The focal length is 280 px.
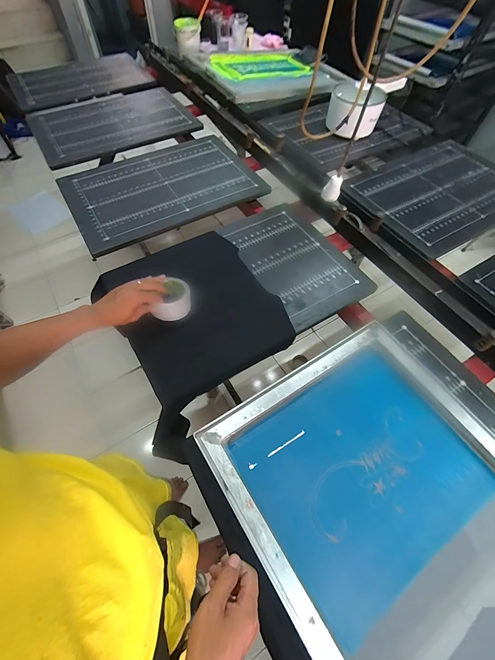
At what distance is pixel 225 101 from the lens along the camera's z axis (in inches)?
43.93

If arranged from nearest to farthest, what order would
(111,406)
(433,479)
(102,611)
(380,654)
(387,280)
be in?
1. (102,611)
2. (380,654)
3. (433,479)
4. (111,406)
5. (387,280)

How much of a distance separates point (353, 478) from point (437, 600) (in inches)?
7.78

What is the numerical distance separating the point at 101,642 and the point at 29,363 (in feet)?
1.22

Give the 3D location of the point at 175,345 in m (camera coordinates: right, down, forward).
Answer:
(-0.167, 0.037, 0.640)

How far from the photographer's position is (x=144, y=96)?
1165 mm

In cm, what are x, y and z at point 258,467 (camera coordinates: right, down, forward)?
(1.9, 25.0, 51.0)

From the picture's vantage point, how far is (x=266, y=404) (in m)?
0.54

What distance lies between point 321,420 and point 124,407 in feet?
3.70

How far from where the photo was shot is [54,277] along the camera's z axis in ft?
5.58

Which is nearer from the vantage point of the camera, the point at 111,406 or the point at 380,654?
the point at 380,654

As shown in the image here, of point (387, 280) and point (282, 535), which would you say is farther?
point (387, 280)

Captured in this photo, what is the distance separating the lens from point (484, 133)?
6.022ft

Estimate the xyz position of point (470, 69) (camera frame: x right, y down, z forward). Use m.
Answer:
(1.080, -1.269, 1.436)

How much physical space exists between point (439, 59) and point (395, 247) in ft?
4.29

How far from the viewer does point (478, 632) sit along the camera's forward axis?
17.44 inches

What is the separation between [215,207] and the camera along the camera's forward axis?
34.42 inches

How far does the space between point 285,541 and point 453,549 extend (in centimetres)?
28.6

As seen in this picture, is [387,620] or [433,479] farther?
[433,479]

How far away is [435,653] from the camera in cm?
41.8

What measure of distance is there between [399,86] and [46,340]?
4.683ft

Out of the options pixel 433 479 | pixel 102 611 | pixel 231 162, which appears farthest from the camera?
pixel 231 162

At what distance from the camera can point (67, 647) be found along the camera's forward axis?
20.1 centimetres
